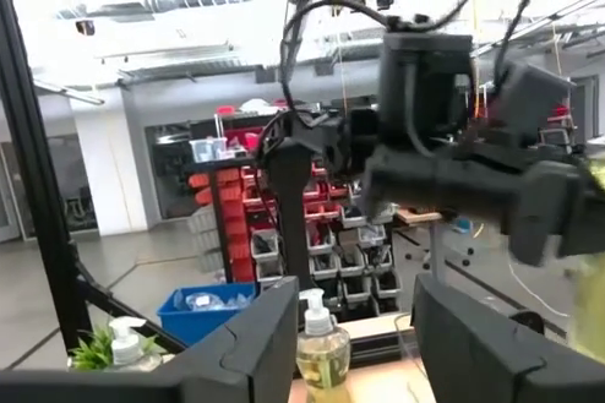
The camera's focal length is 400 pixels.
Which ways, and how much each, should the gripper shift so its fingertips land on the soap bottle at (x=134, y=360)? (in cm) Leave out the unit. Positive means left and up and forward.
19.4, -21.6, 22.7
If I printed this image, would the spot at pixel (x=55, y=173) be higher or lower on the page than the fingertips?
higher
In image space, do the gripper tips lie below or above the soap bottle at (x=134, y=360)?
above
